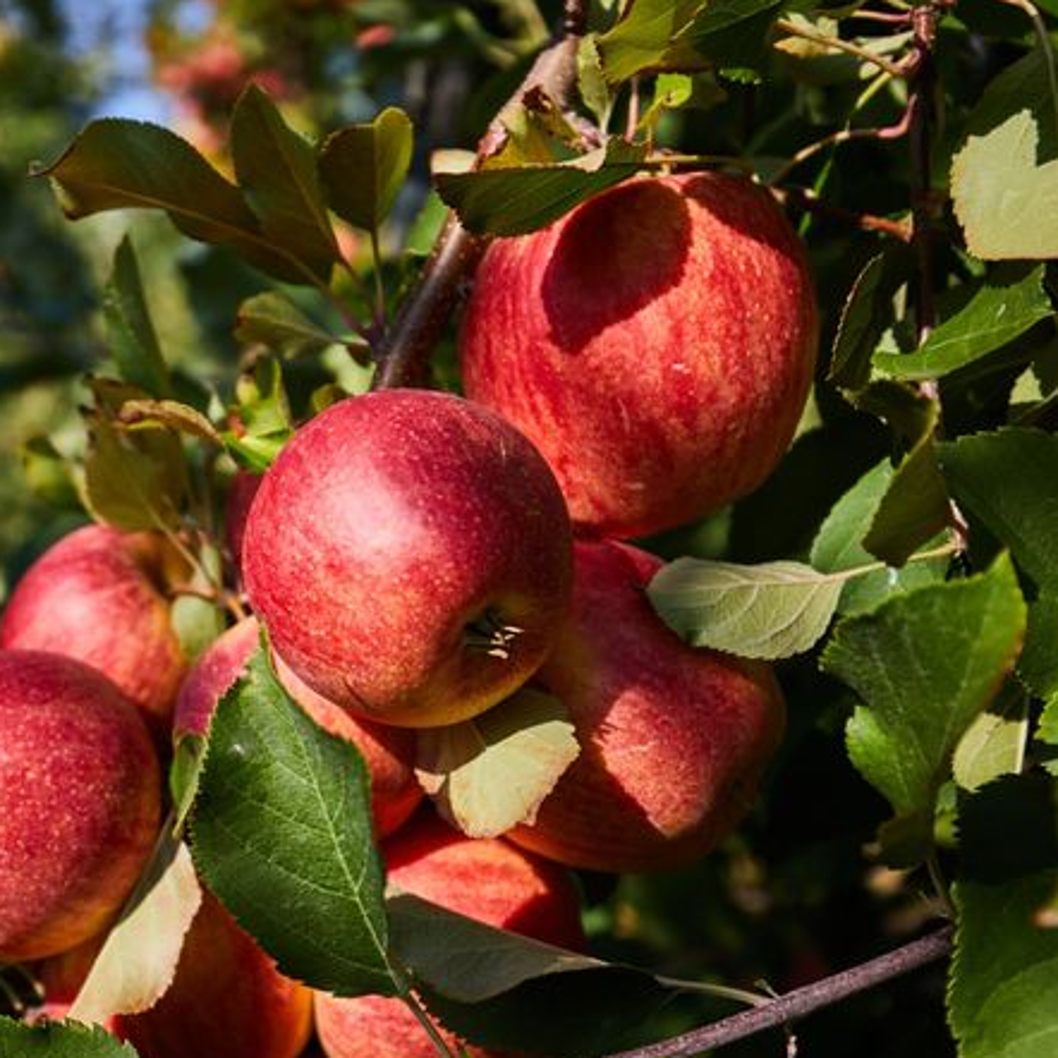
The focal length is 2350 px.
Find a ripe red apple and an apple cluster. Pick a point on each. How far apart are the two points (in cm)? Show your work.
Ripe red apple: pixel (647, 345), depth ≈ 48.8 cm
Apple cluster: pixel (386, 664), depth ≈ 47.2 cm
Gap across the image ≈ 8.6 cm
Depth gap = 48.8 - 47.2 = 1.6 cm
Distance = √(gap across the image² + depth gap²) = √(8.6² + 1.6²) = 8.7 cm
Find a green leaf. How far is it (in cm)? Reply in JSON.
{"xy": [293, 838], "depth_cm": 45.9}
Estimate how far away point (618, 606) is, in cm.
50.9
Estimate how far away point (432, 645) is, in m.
0.469
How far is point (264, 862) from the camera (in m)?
0.462
